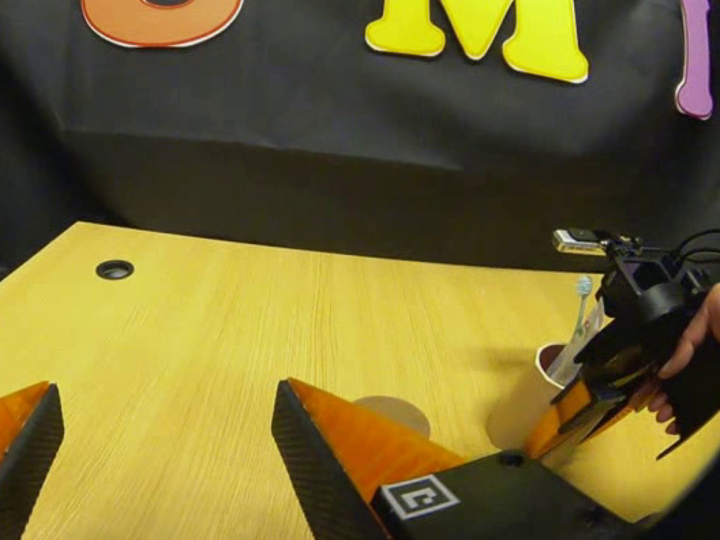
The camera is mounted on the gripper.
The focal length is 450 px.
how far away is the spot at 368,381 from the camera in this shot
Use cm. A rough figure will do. 42 centimetres
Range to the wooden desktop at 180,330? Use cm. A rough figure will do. 42 centimetres
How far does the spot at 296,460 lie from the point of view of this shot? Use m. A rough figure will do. 0.13 metres
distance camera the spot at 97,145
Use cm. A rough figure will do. 52 centimetres
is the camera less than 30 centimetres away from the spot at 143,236 Nope
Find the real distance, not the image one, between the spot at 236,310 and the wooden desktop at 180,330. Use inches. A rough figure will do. 3 inches
